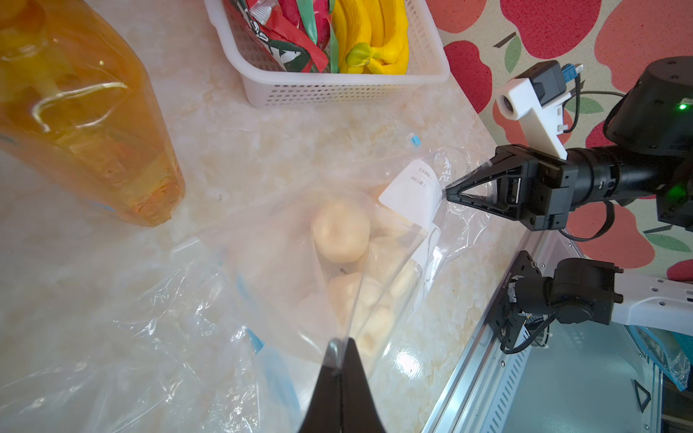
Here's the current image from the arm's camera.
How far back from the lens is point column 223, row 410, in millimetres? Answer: 251mm or so.
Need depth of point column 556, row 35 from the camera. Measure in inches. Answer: Close to 19.4in.
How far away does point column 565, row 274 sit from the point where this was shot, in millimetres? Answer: Estimated at 393mm.
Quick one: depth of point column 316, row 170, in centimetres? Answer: The camera is 36.8cm from point column 316, row 170.
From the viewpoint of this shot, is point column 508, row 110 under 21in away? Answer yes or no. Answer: Yes
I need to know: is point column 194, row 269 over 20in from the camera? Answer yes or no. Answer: No
